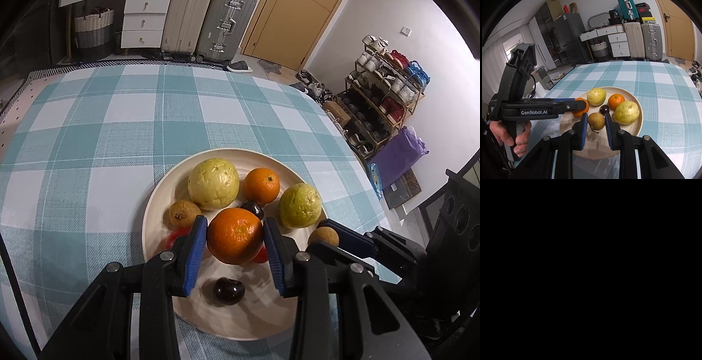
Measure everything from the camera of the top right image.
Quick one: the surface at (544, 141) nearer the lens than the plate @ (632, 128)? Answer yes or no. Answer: yes
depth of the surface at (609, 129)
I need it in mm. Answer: ~85 mm
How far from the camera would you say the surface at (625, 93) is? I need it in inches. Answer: ~8.7 in
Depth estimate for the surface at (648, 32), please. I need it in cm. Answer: ~93.1 cm
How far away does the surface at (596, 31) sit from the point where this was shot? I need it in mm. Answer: ~1373 mm
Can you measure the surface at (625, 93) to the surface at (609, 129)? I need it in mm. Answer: ~157 mm
